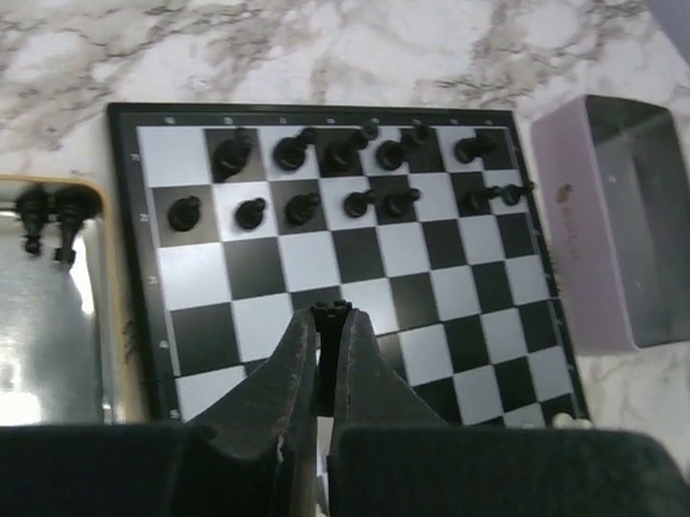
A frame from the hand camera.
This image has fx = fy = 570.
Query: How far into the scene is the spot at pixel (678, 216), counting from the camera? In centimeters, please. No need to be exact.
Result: 46
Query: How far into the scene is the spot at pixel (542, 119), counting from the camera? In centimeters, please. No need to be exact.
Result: 44
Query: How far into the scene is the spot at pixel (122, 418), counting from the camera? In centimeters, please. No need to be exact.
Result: 27
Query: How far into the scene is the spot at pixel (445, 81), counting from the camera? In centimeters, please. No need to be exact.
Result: 42
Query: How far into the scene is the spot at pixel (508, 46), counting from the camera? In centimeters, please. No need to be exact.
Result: 46
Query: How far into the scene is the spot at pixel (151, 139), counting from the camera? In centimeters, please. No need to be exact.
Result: 30
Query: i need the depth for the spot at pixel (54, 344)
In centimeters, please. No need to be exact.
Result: 27
